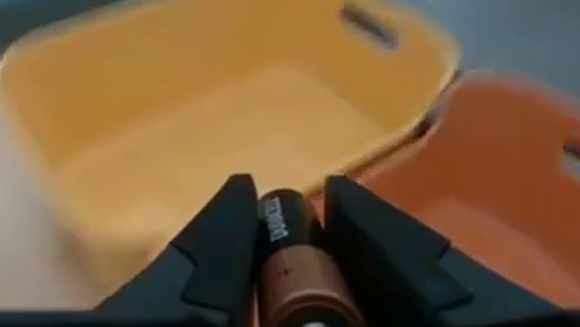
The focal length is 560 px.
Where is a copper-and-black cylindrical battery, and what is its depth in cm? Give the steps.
Pixel: (312, 321)
Edges: (259, 291), (346, 287)
Apparent size = √((346 − 259)² + (291 − 287)²) = 87 px
Physical size ≈ 1.1 cm
Depth = focal length × physical size ÷ apparent size = 560 × 1.1 ÷ 87 = 7.1 cm
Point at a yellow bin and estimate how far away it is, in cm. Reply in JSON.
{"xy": [262, 72], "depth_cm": 37.1}
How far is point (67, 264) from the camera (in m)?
0.267
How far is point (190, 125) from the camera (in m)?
0.338
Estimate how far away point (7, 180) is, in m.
0.308
